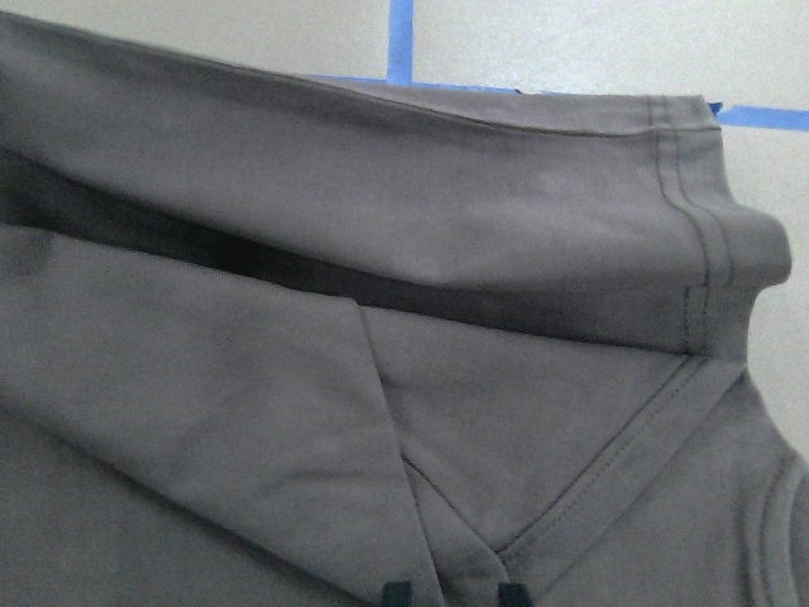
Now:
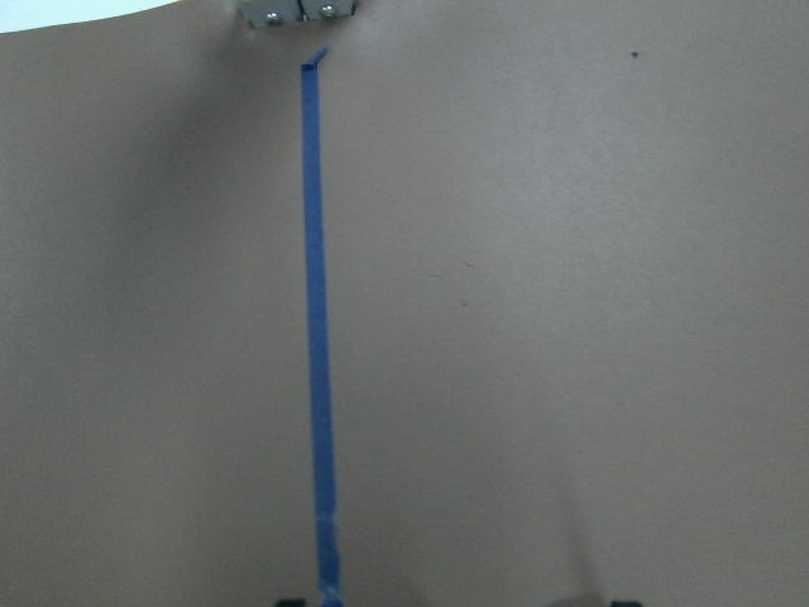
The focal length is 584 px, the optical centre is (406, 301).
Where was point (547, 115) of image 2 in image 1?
out of view
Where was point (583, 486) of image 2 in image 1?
out of view
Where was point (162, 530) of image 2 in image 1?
out of view
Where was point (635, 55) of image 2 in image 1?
out of view
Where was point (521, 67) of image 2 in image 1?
out of view
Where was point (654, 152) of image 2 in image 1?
out of view
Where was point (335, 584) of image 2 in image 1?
out of view
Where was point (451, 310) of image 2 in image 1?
out of view
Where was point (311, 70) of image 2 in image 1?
out of view
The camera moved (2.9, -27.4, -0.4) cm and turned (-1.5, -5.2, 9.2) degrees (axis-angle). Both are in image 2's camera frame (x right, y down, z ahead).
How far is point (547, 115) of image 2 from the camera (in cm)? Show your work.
Match in image 1: out of view, so can't triangulate
Estimated depth ≈ 32.4 cm
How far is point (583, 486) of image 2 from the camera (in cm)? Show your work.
Match in image 1: out of view, so can't triangulate
Estimated depth ≈ 26.0 cm
